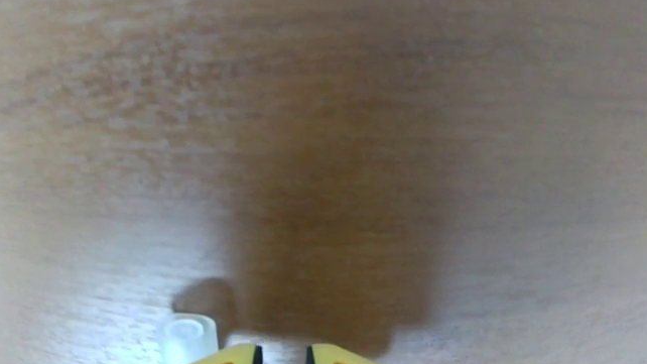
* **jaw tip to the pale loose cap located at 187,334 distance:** 3 cm
